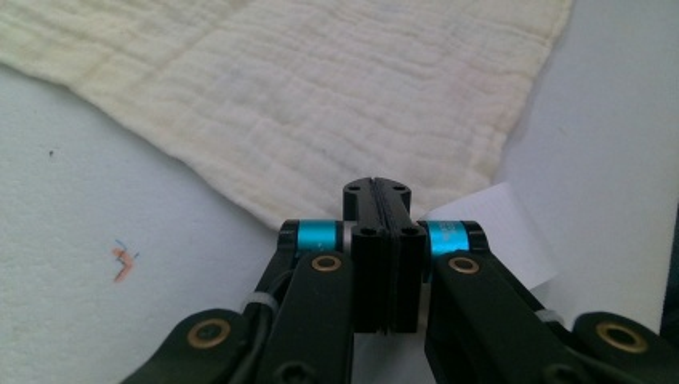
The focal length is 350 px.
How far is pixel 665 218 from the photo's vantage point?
119mm

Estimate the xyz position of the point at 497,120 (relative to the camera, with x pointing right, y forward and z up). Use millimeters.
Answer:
(63, 137, 28)

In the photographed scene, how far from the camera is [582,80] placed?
15.3 centimetres

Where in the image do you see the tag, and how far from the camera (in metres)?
(498, 232), 0.091 metres

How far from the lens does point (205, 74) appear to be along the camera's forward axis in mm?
142

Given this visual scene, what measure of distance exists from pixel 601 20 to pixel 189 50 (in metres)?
0.204

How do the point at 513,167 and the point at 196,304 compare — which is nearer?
the point at 196,304

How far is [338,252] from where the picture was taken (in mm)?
80

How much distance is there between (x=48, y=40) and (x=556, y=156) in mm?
214

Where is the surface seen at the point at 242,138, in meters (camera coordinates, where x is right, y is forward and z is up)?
(-0.035, 0.126, 0.019)

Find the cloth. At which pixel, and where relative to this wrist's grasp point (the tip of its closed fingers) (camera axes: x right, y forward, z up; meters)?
(321, 104), offset (-0.017, 0.024, 0.041)

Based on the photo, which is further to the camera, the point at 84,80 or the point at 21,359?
the point at 84,80

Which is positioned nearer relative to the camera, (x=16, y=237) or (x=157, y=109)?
(x=16, y=237)

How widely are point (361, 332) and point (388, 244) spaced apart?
22 millimetres

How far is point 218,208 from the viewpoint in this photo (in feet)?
0.364

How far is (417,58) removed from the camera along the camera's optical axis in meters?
0.153

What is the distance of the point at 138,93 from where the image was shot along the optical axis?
135 mm

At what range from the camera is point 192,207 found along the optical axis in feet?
0.363

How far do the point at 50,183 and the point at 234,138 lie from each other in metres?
0.061
